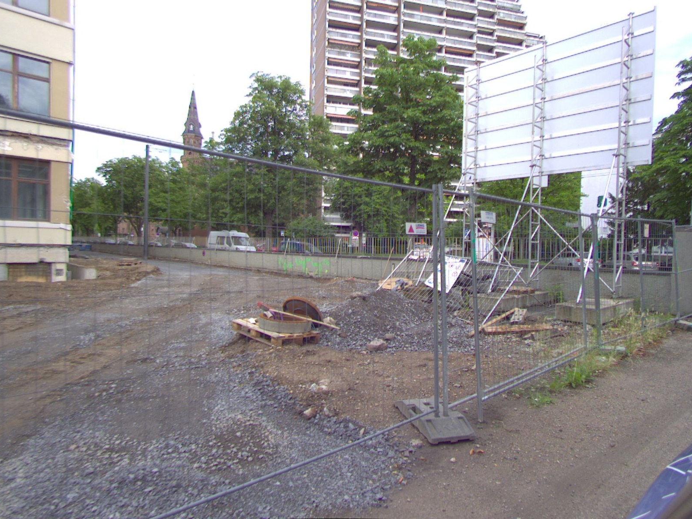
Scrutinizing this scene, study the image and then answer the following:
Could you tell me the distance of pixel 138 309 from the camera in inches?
379

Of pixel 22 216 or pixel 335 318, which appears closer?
pixel 335 318

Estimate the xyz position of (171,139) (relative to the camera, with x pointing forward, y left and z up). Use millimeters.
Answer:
(2005, 824, 548)

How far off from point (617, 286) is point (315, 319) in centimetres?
825

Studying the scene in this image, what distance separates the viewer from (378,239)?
58.1m

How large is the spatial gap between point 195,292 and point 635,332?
10.8 metres

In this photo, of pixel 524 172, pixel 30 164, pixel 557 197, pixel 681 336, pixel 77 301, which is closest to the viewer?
pixel 681 336

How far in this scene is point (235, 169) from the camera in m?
27.1

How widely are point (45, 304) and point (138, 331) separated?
4.51 m

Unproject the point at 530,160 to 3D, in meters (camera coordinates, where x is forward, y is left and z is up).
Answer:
(12.11, -5.16, 2.66)

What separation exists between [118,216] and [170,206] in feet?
88.4

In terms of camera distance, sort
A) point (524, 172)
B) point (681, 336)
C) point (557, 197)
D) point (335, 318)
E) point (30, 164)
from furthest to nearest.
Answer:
point (557, 197), point (30, 164), point (524, 172), point (681, 336), point (335, 318)

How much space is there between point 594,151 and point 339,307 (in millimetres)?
8085

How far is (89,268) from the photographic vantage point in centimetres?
1938

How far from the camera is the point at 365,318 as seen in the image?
22.2ft

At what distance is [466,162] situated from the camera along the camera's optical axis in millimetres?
13351

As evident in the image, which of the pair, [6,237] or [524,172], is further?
[6,237]

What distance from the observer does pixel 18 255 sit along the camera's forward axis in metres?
17.5

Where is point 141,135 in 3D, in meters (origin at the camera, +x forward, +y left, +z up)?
(1.94, 0.94, 0.55)

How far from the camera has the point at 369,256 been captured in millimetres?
48729

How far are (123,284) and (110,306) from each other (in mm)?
5970

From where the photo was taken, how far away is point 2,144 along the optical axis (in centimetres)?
1700

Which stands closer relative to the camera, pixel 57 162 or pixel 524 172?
pixel 524 172
